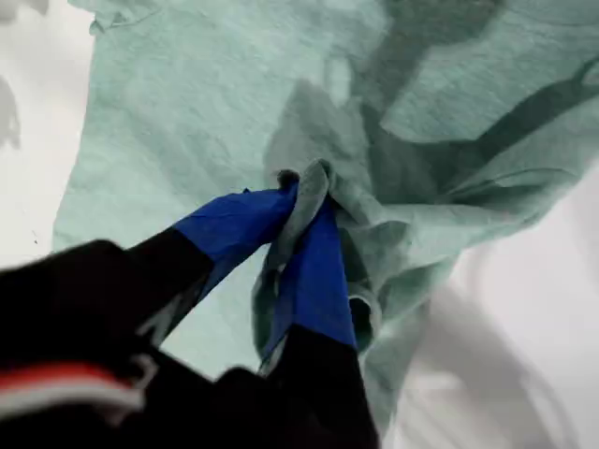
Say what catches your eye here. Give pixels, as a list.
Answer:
- cloth (311, 195)

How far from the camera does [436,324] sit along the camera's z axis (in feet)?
0.734

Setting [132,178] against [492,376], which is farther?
[132,178]

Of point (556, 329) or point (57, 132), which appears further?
point (57, 132)

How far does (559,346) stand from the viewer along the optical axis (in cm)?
19.8

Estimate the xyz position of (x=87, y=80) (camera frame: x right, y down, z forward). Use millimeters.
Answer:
(-137, -94, 303)

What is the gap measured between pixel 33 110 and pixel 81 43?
0.079 m

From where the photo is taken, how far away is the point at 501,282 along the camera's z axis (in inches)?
8.01

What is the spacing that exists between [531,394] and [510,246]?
0.070 m

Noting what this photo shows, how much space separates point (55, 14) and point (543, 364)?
1.139ft

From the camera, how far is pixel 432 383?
0.232 m

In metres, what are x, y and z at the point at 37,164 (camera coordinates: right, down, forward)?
(-0.199, -0.047, 0.356)

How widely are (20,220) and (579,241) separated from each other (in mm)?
401

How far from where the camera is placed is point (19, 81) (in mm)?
342

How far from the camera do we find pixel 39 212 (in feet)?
1.220

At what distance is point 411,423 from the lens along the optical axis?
0.804 feet

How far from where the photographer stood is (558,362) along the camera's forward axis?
0.200 meters
